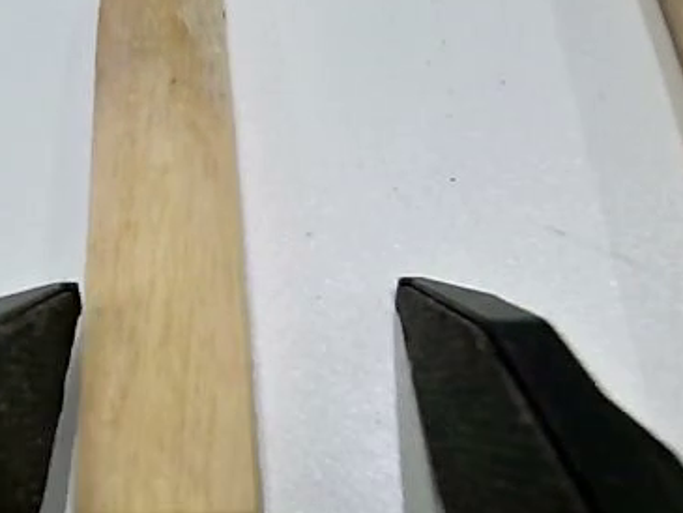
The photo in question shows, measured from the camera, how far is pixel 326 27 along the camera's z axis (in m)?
0.128

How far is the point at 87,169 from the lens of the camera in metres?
0.113

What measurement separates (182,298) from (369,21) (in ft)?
0.254

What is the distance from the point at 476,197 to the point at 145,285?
0.211 feet

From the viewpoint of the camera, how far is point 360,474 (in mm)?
93

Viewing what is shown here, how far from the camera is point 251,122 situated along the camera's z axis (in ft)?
0.392

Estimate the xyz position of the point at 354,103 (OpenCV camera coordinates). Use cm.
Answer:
(0.2, -3.2, 12.1)

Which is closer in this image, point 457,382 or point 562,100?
point 457,382

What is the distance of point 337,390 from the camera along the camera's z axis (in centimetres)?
9.8

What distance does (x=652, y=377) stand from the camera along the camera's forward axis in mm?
101

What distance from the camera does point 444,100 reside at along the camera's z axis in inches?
4.78

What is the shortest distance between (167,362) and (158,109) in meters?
0.049

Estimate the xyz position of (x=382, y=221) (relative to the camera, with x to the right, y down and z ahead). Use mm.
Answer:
(8, -7, 111)

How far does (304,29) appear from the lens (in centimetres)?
12.8

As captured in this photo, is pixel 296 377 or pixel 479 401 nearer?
pixel 479 401

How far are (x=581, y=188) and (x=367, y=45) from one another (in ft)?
0.173

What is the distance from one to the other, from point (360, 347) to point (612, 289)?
46 mm

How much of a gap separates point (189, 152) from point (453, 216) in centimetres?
5.1

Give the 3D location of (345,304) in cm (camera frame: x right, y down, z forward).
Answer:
(0.1, 0.9, 10.5)

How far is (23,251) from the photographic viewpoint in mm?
105
